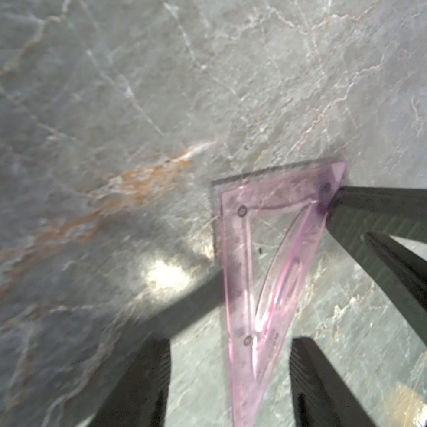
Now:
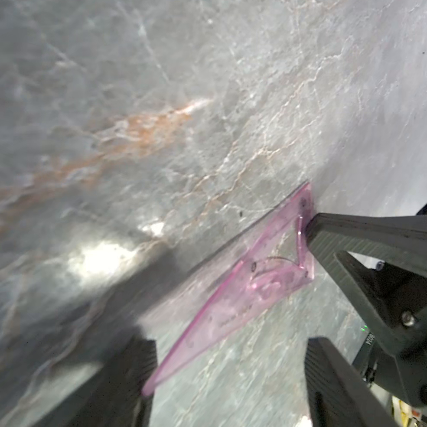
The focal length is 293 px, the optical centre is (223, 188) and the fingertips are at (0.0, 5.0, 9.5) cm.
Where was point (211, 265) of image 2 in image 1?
[226, 305]
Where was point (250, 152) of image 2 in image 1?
[267, 188]
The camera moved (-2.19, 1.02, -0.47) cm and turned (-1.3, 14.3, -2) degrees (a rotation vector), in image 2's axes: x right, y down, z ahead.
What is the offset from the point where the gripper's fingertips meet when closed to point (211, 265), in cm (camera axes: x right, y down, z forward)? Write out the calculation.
Match in image 1: (226, 305)
Lens distortion: small
Corrected for the turn = (226, 305) rotated by (1.3, -14.3, 2) degrees = (148, 300)
Parallax in x = 148 - 211 = -63 px
Pixels from centre = 148 - 223 = -75 px
Depth = (focal length * move right - pixels from centre * move ahead) / parallax = (293 * (-2.19) - (-75) * (-0.47)) / (-63) = (-641.67 - 35.25) / (-63) = -676.92 / (-63) = 10.7 cm
Right of the camera ≈ -0.4 cm
Down from the camera ≈ 2.6 cm
Offset = (right, down, depth) - fingertips = (-0.4, 2.6, 10.7) - (0.0, 5.0, 9.5) = (-0.4, -2.4, 1.2) cm
If I closed now, would that point be between the fingertips? no
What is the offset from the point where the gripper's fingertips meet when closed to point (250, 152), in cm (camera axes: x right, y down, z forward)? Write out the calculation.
Match in image 1: (267, 188)
Lens distortion: small
Corrected for the turn = (267, 188) rotated by (1.3, -14.3, 2) degrees = (194, 182)
Parallax in x = 194 - 250 = -56 px
Pixels from centre = 194 - 223 = -29 px
Depth = (focal length * move right - pixels from centre * move ahead) / parallax = (293 * (-2.19) - (-29) * (-0.47)) / (-56) = (-641.67 - 13.63) / (-56) = -655.3 / (-56) = 11.7 cm
Right of the camera = (x - centre x) * depth / focal length = (250 - 223) * 11.7 / 293 = 1.1 cm
Down from the camera = (y - centre y) * depth / focal length = (152 - 188) * 11.7 / 293 = -1.4 cm
Offset = (right, down, depth) - fingertips = (1.1, -1.4, 11.7) - (0.0, 5.0, 9.5) = (1.1, -6.4, 2.2) cm
If I closed now, would that point be between the fingertips? no
